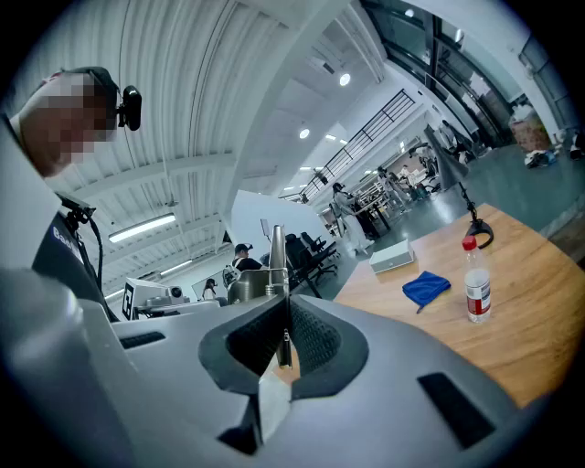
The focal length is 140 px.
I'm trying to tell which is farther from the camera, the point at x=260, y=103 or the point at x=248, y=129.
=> The point at x=248, y=129.
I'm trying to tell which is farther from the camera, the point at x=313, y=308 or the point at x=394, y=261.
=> The point at x=394, y=261.
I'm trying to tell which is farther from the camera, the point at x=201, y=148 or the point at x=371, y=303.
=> The point at x=201, y=148.
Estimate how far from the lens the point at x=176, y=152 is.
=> 1.306 m.
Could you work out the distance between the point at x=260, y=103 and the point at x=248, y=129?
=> 0.356 m.
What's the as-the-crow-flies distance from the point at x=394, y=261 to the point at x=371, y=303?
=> 0.277 m.
